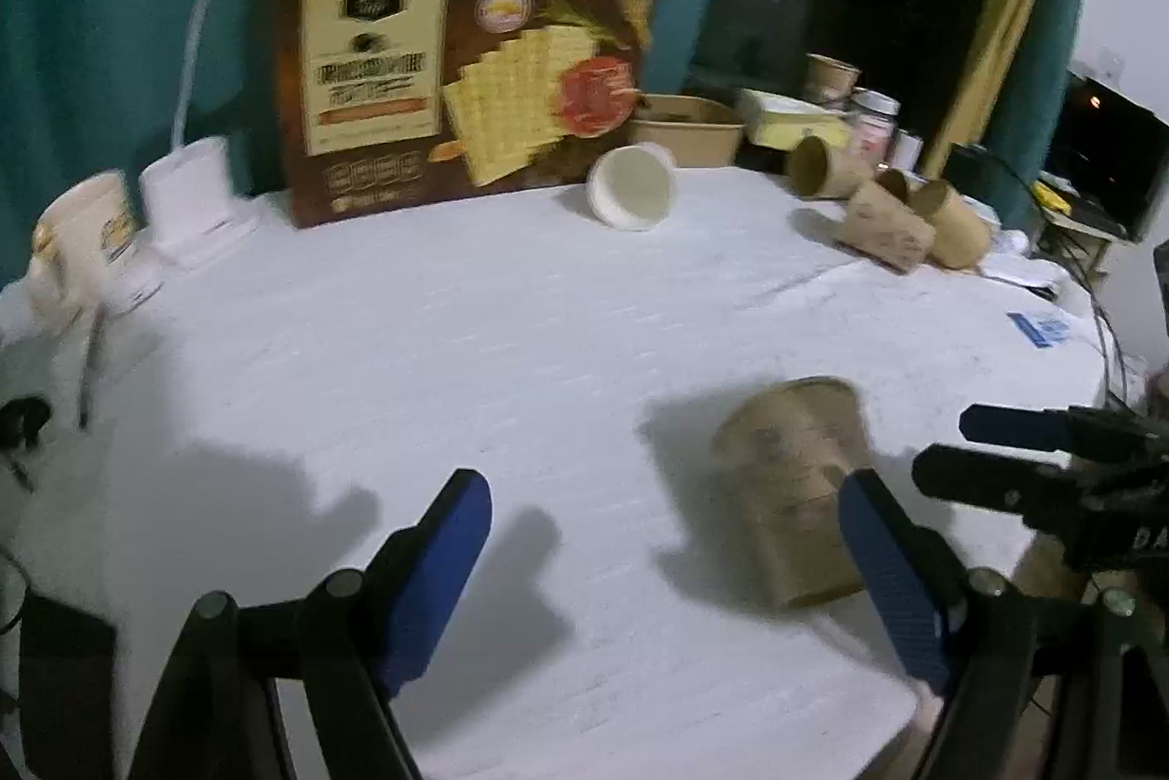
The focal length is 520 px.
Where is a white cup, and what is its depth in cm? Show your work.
Pixel: (633, 186)
Opposite edges: (584, 187), (675, 187)
Span in the image = 675 − 584 = 91 px
Actual span ≈ 7.7 cm
Distance = focal length × actual span ÷ span in the image = 520 × 7.7 ÷ 91 = 44.0 cm
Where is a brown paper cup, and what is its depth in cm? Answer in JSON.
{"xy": [795, 494], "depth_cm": 19.5}
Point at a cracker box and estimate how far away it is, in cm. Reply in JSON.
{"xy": [463, 57], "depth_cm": 34.7}
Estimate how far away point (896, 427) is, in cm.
30.3
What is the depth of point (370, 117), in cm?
33.4
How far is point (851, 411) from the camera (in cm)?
21.6
